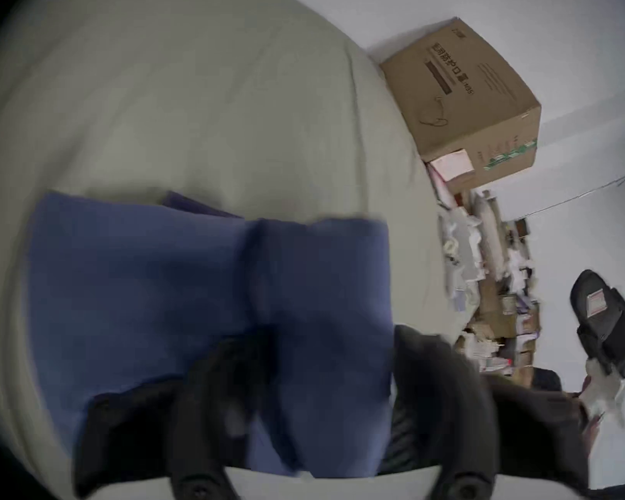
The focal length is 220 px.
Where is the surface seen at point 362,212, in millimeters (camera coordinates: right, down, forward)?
(67, -51, 289)

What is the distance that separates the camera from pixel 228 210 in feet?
0.528

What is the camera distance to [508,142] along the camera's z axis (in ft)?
1.692

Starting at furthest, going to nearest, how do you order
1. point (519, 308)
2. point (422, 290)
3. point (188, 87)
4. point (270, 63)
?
point (519, 308), point (422, 290), point (270, 63), point (188, 87)

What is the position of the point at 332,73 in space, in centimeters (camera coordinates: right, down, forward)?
(3.5, -37.0, 36.0)

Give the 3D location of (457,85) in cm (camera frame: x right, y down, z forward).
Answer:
(51.5, -59.3, 52.2)

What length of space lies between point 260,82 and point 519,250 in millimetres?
2889

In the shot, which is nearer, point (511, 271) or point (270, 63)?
point (270, 63)

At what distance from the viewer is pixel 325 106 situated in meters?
0.296

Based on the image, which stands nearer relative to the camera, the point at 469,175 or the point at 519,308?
the point at 469,175

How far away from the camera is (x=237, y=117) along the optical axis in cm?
18.2

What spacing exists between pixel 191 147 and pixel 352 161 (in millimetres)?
228

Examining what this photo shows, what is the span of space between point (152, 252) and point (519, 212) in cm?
326.8

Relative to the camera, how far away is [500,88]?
0.405 meters

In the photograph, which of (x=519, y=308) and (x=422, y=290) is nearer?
(x=422, y=290)

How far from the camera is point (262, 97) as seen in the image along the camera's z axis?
211 mm

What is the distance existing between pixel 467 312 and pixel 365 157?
2.198ft

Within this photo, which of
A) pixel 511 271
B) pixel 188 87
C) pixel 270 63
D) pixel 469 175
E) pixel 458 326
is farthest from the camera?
pixel 511 271

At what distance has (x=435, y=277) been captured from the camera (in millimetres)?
453

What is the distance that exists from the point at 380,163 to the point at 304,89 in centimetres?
19.1

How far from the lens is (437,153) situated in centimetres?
62.7

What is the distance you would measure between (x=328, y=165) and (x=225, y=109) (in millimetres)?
141

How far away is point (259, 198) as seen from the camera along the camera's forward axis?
0.183 m
